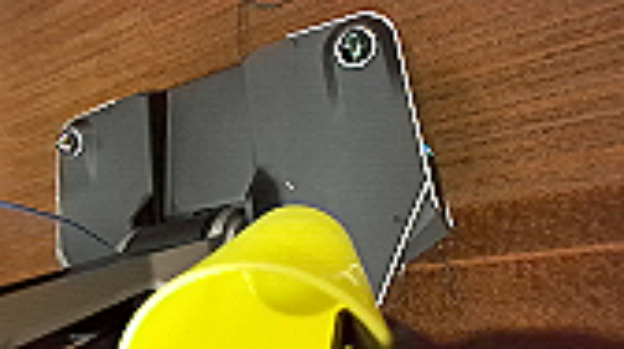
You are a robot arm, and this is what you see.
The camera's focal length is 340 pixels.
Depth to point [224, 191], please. 0.533 metres
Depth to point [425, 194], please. 0.399 metres
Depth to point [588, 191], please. 0.575 metres
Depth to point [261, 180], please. 0.474 metres
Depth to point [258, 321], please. 0.152 metres
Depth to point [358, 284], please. 0.122 metres
